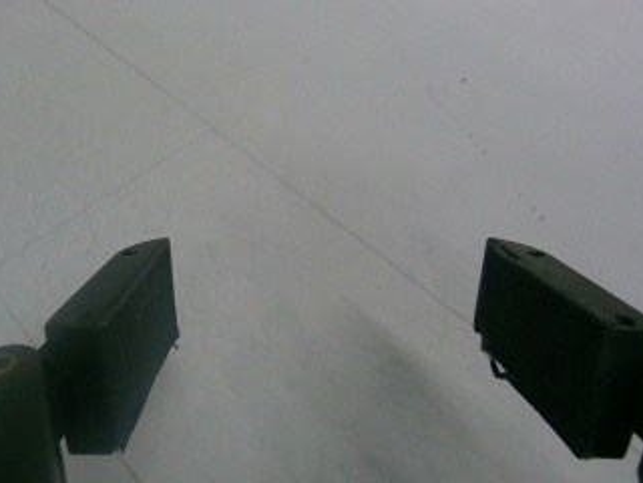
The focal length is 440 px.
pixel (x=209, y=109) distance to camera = 0.175 m
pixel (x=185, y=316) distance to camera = 0.127 m
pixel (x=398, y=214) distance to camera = 0.160 m
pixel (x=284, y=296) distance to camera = 0.135 m
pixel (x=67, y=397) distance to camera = 0.063 m
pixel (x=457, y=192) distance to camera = 0.169 m
